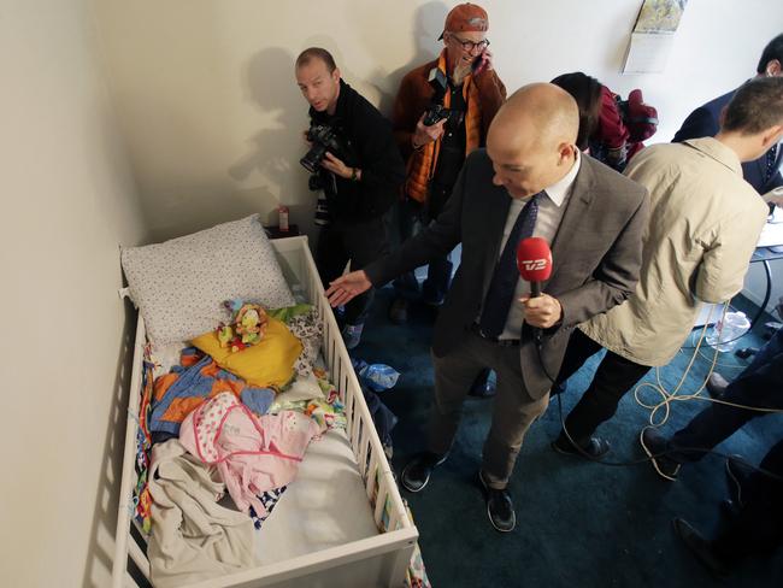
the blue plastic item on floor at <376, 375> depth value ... 2.65 m.
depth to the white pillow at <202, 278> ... 2.31 m.
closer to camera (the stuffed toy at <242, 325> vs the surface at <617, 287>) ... The surface at <617, 287>.
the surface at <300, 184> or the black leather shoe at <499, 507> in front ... The black leather shoe at <499, 507>.
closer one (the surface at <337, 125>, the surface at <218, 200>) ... The surface at <337, 125>.
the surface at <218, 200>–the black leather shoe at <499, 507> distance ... 1.98 m.
